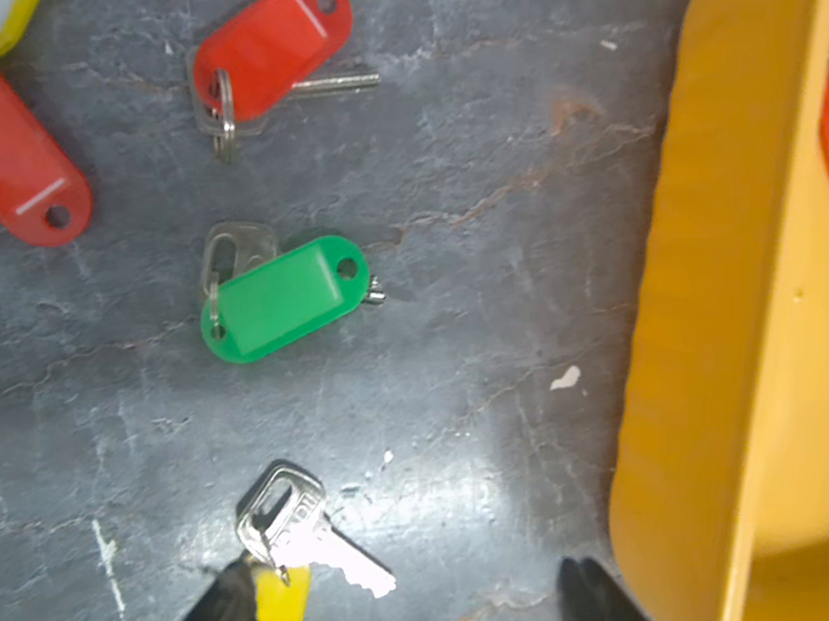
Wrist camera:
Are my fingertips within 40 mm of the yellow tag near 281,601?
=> no
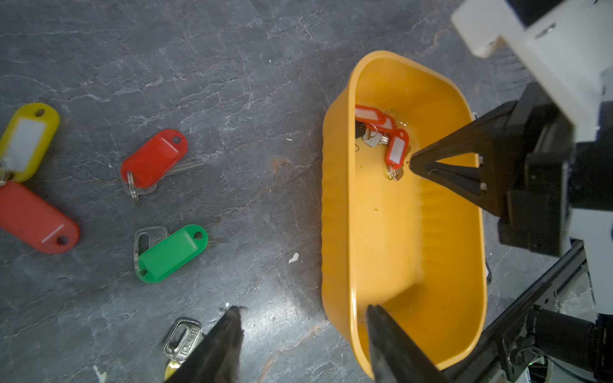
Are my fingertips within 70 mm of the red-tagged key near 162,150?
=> no
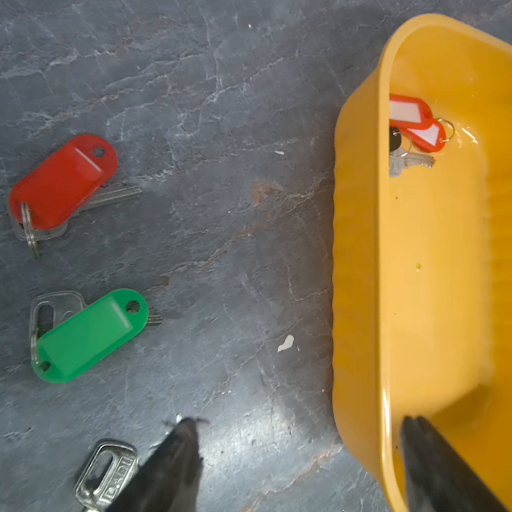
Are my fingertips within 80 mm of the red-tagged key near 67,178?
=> no
